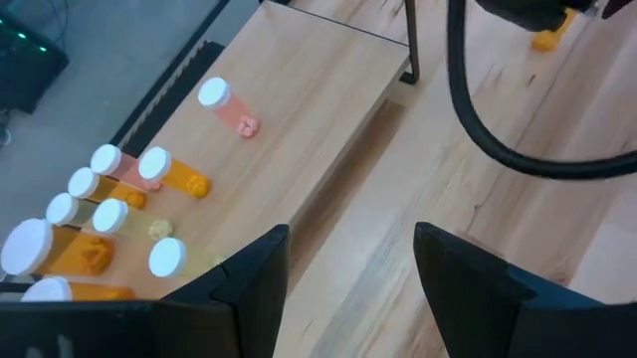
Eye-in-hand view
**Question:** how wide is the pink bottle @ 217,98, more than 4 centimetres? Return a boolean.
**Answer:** false

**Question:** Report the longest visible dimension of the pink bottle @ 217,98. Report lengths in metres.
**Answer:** ~0.065 metres

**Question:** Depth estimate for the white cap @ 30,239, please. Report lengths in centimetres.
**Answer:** ~25.6 centimetres

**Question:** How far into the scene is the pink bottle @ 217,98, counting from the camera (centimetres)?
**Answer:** ~25.7 centimetres

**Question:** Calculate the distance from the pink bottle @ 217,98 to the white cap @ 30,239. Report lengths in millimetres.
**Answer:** ~188 millimetres

